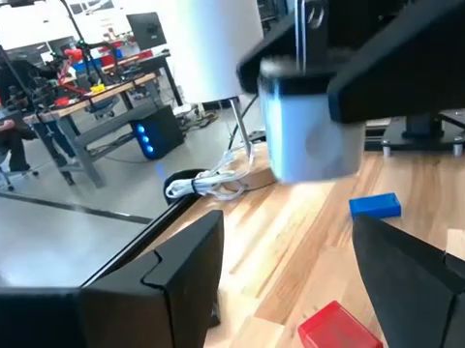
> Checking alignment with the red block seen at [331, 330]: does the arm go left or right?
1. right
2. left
1.
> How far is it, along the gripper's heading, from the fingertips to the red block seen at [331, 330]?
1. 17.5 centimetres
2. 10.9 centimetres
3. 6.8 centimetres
2.
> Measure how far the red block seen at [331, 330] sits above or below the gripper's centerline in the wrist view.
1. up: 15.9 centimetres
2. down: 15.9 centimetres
2.
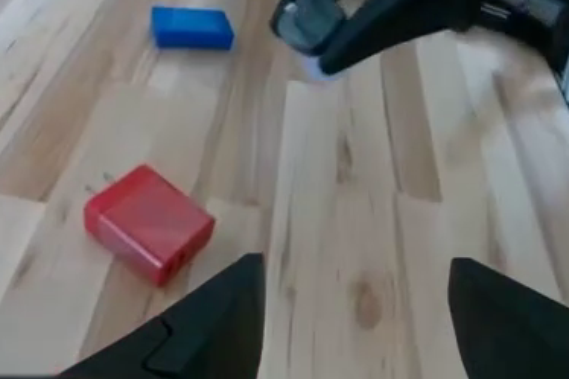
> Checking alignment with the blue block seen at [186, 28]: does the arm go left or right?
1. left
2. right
1.
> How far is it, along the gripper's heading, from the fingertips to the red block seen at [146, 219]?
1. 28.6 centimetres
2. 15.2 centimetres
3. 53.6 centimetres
2.
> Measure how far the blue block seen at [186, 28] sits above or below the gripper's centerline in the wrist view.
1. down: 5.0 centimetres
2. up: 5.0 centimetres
2.
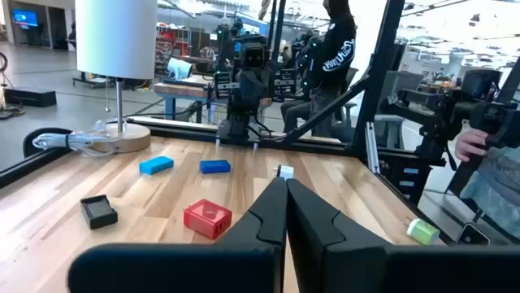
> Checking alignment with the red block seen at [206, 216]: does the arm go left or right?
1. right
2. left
2.
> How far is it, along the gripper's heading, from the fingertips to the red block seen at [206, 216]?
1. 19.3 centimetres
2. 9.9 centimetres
1.
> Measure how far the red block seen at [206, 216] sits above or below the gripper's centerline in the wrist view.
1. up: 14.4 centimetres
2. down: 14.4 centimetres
2.
